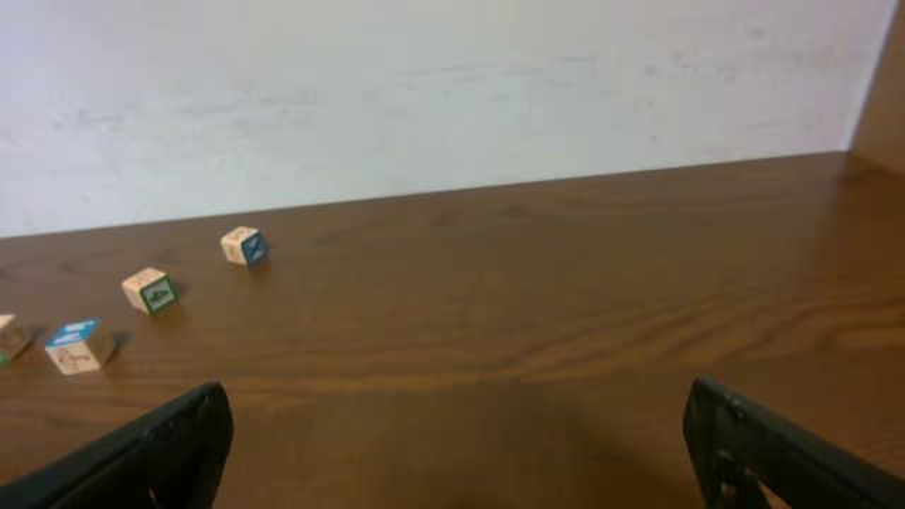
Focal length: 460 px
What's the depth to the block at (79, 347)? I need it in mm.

I'd estimate 362 millimetres.

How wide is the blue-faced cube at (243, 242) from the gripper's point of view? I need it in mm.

The blue-faced cube at (243, 242): about 41 millimetres.

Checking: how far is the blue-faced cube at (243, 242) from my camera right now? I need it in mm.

484 millimetres from the camera.

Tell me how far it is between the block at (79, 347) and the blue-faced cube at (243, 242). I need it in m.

It's about 0.168 metres.

